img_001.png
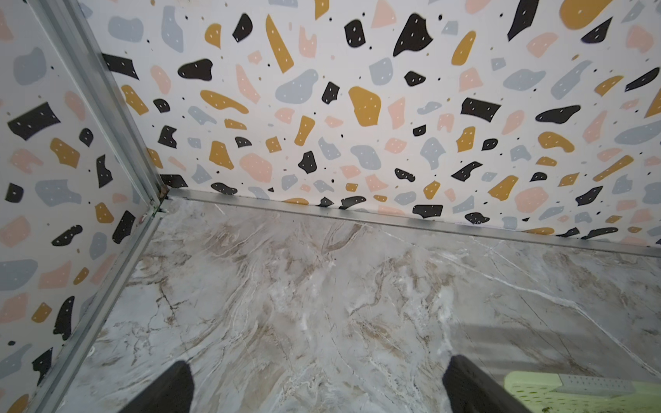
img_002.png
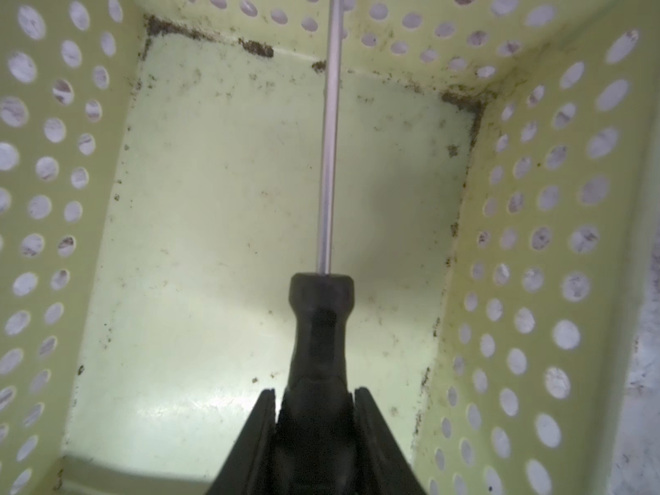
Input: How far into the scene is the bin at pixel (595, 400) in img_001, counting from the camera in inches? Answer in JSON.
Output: {"value_in": 11.6}
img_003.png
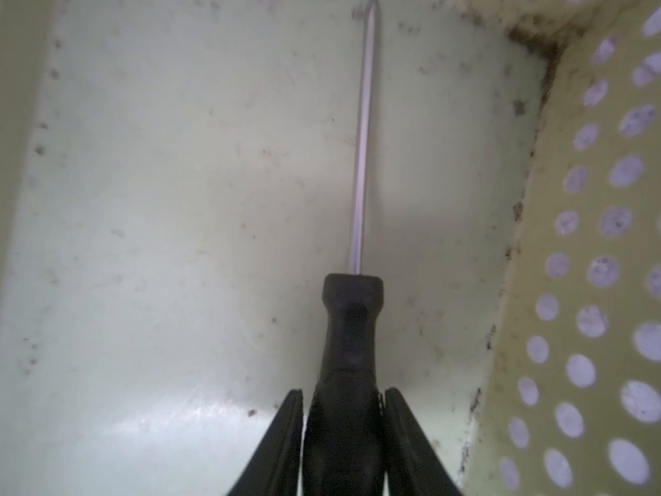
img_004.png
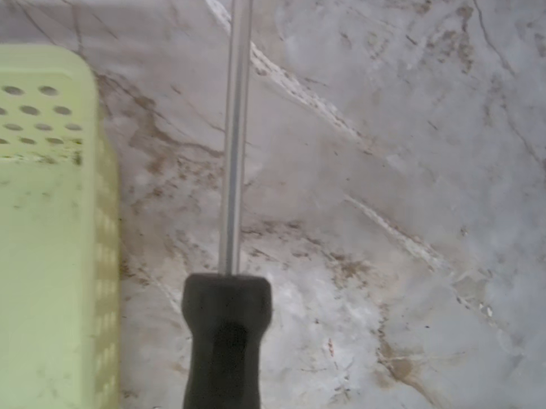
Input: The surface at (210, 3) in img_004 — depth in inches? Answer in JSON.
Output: {"value_in": 9.7}
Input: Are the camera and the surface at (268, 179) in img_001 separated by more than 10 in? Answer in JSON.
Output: {"value": true}
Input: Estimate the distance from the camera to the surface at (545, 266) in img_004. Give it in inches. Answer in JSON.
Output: {"value_in": 10.1}
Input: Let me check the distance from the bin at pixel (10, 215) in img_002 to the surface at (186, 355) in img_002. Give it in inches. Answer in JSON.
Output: {"value_in": 3.6}
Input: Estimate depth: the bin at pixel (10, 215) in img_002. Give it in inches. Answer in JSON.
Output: {"value_in": 3.7}
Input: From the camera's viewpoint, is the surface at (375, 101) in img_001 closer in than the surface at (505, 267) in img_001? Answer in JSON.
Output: {"value": true}
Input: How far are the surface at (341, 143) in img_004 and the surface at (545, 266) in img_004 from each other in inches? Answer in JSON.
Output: {"value_in": 5.6}
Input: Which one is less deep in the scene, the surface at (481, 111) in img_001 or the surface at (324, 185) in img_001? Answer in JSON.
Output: {"value": "surface at (481, 111) in img_001"}
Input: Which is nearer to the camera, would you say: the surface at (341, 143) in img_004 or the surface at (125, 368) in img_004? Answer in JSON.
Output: {"value": "surface at (125, 368) in img_004"}
